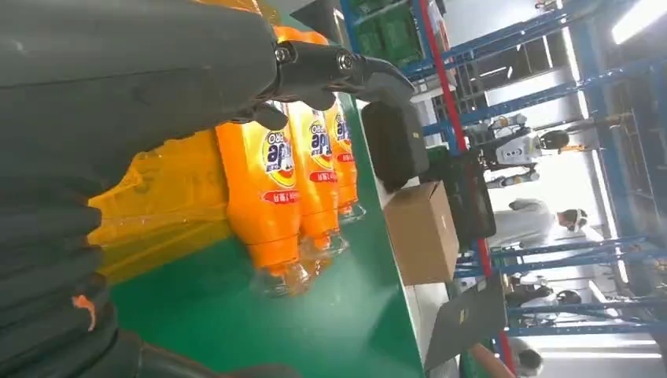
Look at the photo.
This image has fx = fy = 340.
Less than 20 inches from the camera: is that where the surface at (400,156) is? -> nope
Give me the range from the camera to the surface at (241,172). -> 13.3 inches
Is it the surface at (148,221) or the surface at (484,214) that's farther from the camera? -> the surface at (484,214)
What's the z-distance of the surface at (370,30) from the camera? -> 109.1 inches
Work out how far the surface at (309,252) is from the camera's viewpoint. -> 16.5 inches
What is the depth value of the surface at (241,289)? -> 14.6 inches
